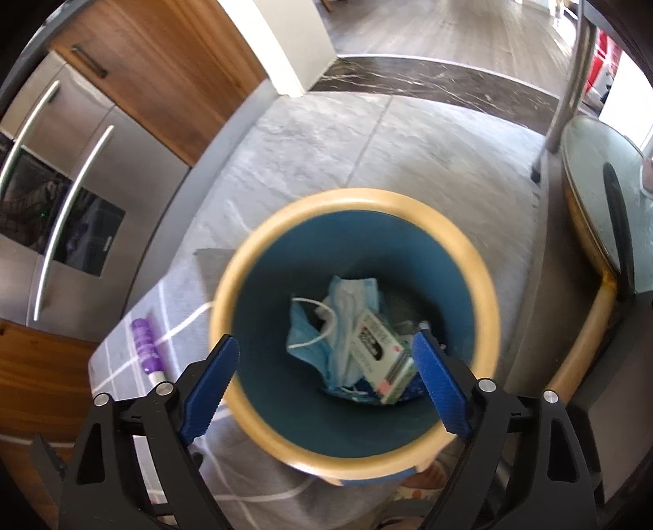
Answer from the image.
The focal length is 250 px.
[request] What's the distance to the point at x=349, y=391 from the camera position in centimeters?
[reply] It's about 31.0 centimetres away.
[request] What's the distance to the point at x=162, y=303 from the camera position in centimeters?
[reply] It's about 30.8 centimetres away.
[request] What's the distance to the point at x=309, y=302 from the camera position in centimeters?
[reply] It's about 35.4 centimetres away.
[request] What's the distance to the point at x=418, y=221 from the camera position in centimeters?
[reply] It's about 19.9 centimetres away.
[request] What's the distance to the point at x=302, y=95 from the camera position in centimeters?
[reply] It's about 71.4 centimetres away.
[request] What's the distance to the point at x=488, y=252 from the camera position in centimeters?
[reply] It's about 39.7 centimetres away.
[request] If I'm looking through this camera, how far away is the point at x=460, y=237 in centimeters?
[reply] I'd say 17.7 centimetres.
